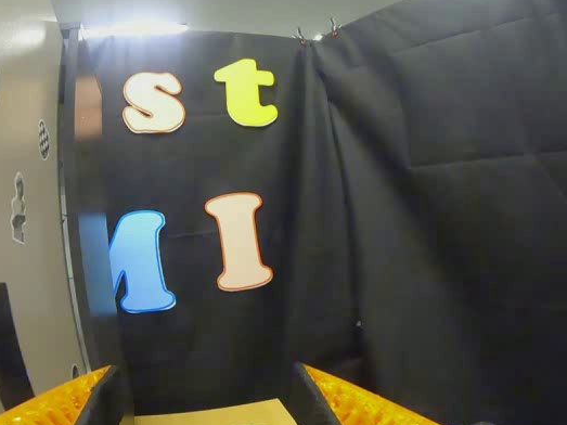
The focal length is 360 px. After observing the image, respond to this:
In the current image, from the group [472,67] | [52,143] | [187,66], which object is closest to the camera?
[52,143]

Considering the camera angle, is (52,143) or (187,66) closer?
(52,143)

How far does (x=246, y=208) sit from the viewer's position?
3.346 feet

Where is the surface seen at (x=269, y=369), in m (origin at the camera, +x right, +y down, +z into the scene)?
(-0.023, 0.551, 0.984)

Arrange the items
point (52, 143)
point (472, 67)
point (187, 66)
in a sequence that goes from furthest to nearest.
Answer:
1. point (187, 66)
2. point (472, 67)
3. point (52, 143)

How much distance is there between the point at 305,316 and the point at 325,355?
16.4 centimetres

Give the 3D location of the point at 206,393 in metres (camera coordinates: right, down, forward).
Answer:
(-0.205, 0.619, 0.898)

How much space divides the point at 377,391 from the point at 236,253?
64.4 cm

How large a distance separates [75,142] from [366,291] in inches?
33.92

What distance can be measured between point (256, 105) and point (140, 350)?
0.928 m

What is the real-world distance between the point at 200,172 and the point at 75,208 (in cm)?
63.0

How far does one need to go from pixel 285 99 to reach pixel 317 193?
38.5 centimetres

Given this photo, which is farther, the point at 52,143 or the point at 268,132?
the point at 268,132

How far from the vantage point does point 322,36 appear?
45.55 inches

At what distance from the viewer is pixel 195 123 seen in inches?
39.24

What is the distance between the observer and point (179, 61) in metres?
1.010

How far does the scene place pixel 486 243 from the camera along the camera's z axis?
0.750 metres

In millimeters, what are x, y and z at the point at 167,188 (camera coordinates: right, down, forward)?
(-321, -80, 928)

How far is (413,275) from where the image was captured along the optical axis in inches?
34.62

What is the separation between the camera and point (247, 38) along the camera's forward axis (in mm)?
1141

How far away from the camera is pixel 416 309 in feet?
2.824

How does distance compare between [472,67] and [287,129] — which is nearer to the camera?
[472,67]

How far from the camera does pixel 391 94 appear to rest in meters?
0.947
